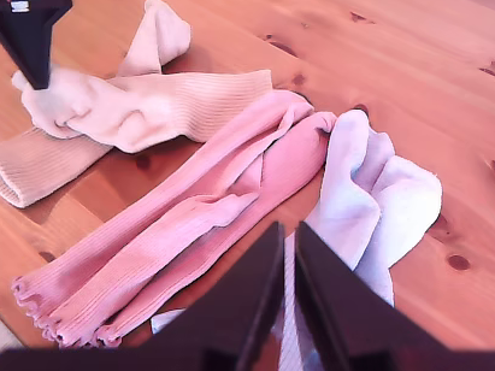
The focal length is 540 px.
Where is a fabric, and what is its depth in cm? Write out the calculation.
Pixel: (88, 296)
Edges: (43, 329), (331, 114)
Size in the image = sqrt((331 - 43)**2 + (329 - 114)**2) = 359 px
True size ~ 24.2 cm
Depth = focal length * true size / size in the image = 540 * 24.2 / 359 = 36.4 cm
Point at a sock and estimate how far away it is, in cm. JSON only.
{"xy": [377, 206], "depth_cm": 34.2}
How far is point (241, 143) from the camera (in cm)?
40.7
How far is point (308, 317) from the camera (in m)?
0.101
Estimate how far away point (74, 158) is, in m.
0.432
